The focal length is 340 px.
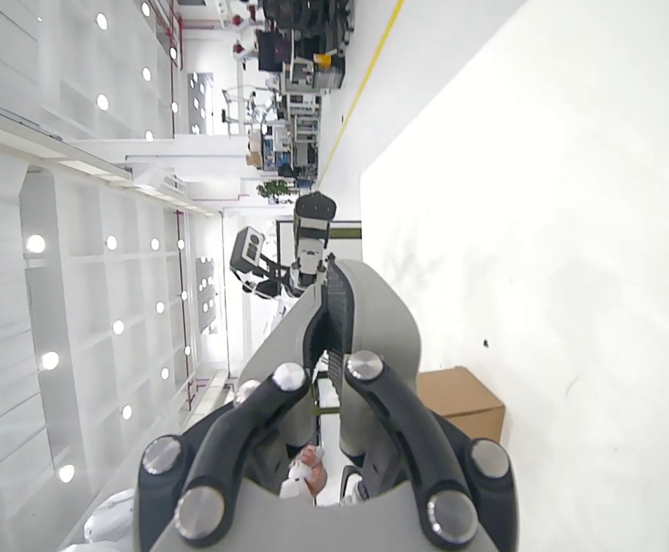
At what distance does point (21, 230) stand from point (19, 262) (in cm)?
44.9

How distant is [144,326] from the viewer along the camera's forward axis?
5.819m

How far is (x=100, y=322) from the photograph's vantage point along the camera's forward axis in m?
4.836

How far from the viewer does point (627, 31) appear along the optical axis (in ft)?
0.531

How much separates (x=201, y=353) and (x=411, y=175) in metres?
7.060

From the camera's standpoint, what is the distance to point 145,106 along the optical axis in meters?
5.681

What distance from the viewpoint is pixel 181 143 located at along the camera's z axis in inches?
194.20

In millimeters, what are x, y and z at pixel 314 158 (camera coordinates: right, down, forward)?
(-304, -1814, 5098)

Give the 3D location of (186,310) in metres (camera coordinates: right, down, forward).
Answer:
(-3.025, 0.664, 6.853)

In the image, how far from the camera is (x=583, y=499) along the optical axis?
21.2 centimetres

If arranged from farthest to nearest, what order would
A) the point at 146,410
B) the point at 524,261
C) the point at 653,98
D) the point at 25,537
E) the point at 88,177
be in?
the point at 146,410
the point at 88,177
the point at 25,537
the point at 524,261
the point at 653,98

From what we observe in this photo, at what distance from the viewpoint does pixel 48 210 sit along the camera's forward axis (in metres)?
4.166

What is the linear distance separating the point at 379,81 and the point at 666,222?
2735 mm

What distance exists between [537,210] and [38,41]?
19.014 ft

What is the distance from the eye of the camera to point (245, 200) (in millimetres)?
6599

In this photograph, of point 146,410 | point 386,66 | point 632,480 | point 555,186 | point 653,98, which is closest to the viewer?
point 653,98

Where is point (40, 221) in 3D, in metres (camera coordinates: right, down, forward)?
(-3.785, -0.713, 4.187)

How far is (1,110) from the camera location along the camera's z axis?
338.0 cm

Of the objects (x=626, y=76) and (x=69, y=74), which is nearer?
(x=626, y=76)

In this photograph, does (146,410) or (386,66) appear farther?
(146,410)

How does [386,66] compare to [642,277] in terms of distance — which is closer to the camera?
[642,277]

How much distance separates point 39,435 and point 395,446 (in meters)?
5.537

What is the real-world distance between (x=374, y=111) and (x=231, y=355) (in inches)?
212.32
